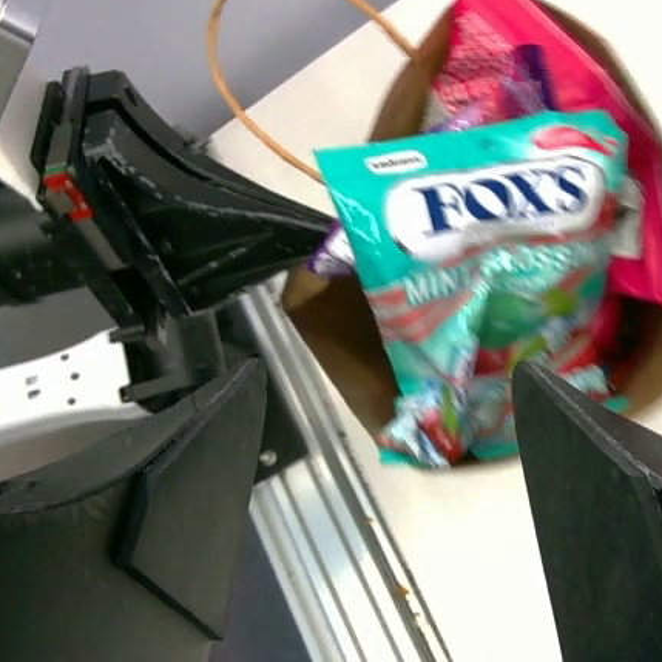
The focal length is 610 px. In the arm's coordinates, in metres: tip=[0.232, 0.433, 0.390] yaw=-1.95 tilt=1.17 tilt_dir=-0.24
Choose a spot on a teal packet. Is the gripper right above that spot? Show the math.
Teal packet: pixel (479, 229)
Going straight down, the gripper lands at: (479, 415)
Offset right in the image ≈ 0.011 m
Offset up in the image ≈ 0.067 m
Image right, in the arm's axes = (cos(yaw), sin(yaw)) = (cos(-1.95), sin(-1.95)) = (-0.370, -0.929)
Image up, in the arm's axes = (-sin(yaw), cos(yaw)) = (0.929, -0.370)
Move = offset right * image right + offset up * image up = 0.011 * (-0.370, -0.929) + 0.067 * (0.929, -0.370) = (0.058, -0.035) m
New position = tip + move = (0.232, 0.433) + (0.058, -0.035) = (0.290, 0.398) m
Distance to move = sqrt(0.058^2 + (-0.035)^2) = 0.068 m
Lined up (within 0.02 m)? 0.068 >= 0.02, so no
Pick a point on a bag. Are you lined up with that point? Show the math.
Bag: pixel (327, 310)
Going straight down, the gripper lands at: (479, 415)
Offset right in the image ≈ -0.078 m
Offset up in the image ≈ 0.055 m
Image right, in the arm's axes = (cos(yaw), sin(yaw)) = (cos(-1.95), sin(-1.95)) = (-0.370, -0.929)
Image up, in the arm's axes = (-sin(yaw), cos(yaw)) = (0.929, -0.370)
Move = offset right * image right + offset up * image up = -0.078 * (-0.370, -0.929) + 0.055 * (0.929, -0.370) = (0.080, 0.052) m
New position = tip + move = (0.232, 0.433) + (0.080, 0.052) = (0.312, 0.485) m
Distance to move = sqrt(0.080^2 + 0.052^2) = 0.095 m
Lined up (within 0.02 m)? 0.095 >= 0.02, so no
